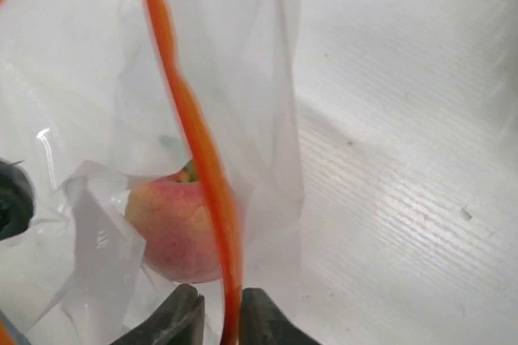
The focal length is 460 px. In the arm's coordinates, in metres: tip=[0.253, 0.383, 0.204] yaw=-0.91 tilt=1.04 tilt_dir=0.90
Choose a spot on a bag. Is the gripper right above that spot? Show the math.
Bag: pixel (130, 100)
Spot straight below the gripper: (320, 293)
Offset right in the image ≈ -0.159 m
Offset up in the image ≈ 0.163 m
Image right, in the arm's axes = (cos(yaw), sin(yaw)) = (cos(-0.91), sin(-0.91)) = (0.614, -0.790)
Image up, in the arm's axes = (-sin(yaw), cos(yaw)) = (0.790, 0.614)
Move = offset right * image right + offset up * image up = -0.159 * (0.614, -0.790) + 0.163 * (0.790, 0.614) = (0.031, 0.226) m
New position = tip + move = (0.253, 0.383) + (0.031, 0.226) = (0.284, 0.609) m
Length of the move = sqrt(0.031^2 + 0.226^2) = 0.228 m
Lined up (within 0.02 m)? 0.228 >= 0.02, so no
